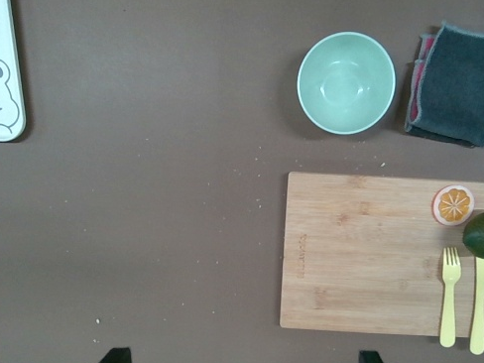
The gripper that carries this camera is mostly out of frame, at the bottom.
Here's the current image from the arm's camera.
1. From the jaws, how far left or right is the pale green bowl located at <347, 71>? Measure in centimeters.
right by 11 cm
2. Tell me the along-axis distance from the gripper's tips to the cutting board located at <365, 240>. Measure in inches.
~15 in
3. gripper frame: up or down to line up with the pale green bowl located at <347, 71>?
up
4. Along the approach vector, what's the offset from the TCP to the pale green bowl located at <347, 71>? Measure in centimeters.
~36 cm
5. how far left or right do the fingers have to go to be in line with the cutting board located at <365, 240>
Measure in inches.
right by 6 in
